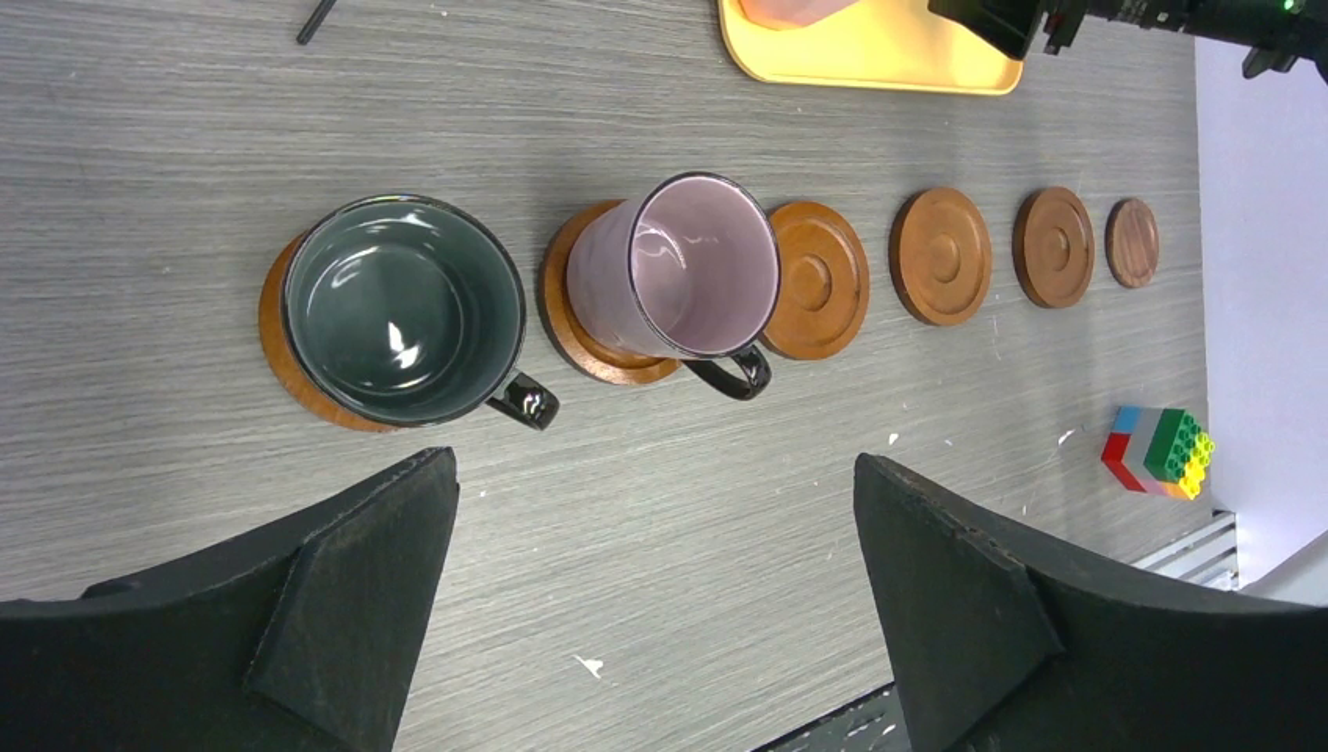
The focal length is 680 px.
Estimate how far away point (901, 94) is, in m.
0.52
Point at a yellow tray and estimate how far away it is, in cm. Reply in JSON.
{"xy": [882, 46], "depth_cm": 50.6}
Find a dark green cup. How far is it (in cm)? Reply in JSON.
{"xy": [403, 298], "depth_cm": 33.3}
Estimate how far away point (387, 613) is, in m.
0.11
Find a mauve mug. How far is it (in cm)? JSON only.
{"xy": [675, 259], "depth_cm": 40.6}
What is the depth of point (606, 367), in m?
0.39
